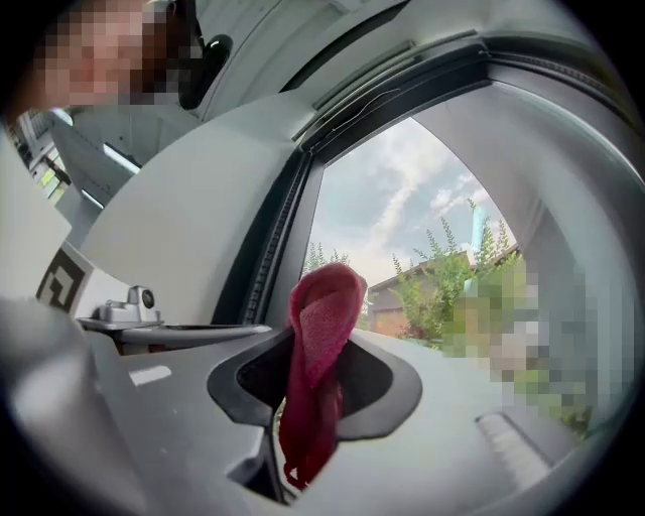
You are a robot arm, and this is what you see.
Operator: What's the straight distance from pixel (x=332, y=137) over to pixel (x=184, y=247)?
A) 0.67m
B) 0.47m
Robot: B) 0.47m
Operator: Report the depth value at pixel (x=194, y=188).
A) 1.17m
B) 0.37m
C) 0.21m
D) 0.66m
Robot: C) 0.21m
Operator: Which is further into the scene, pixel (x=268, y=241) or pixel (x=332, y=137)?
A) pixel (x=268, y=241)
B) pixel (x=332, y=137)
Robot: B) pixel (x=332, y=137)
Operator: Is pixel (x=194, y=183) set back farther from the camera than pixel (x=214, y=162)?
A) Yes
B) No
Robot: B) No
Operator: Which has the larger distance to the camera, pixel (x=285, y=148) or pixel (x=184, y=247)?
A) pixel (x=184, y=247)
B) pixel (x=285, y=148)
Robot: B) pixel (x=285, y=148)
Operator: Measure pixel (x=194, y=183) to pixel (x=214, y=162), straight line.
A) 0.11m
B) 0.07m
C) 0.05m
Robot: B) 0.07m
